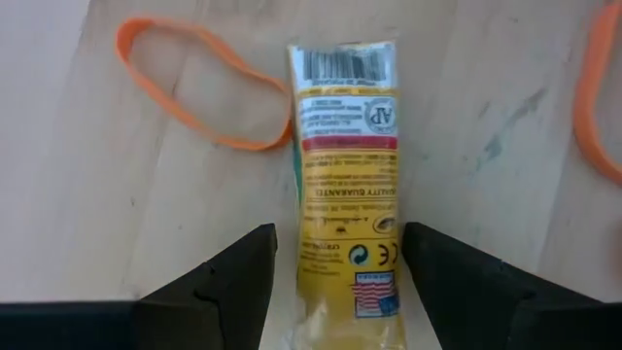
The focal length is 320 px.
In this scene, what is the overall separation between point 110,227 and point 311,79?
8.5cm

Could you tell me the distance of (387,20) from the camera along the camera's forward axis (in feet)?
0.33

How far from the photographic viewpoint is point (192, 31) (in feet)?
0.35

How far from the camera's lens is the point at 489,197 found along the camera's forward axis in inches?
3.60

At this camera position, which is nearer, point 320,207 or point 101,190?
point 320,207

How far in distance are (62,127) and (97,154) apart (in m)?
0.02

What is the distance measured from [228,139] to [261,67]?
26 mm

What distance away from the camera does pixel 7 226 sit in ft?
0.37

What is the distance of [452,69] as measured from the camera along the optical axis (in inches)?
3.76

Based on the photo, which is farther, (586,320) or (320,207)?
(320,207)

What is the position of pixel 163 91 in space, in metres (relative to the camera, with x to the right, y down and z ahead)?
(-0.051, -0.029, 0.106)

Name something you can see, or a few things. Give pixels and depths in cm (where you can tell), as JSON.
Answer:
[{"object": "orange rubber band", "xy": [198, 83]}, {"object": "yellow packet", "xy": [346, 194], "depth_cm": 8.5}]

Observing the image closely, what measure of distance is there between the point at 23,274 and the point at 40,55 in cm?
7.8

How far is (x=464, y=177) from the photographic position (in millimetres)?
92

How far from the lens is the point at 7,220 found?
0.367 feet

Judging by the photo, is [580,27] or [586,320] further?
[580,27]

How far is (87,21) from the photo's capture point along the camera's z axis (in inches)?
4.31

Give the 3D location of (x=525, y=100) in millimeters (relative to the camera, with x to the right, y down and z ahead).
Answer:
(64, -23, 94)
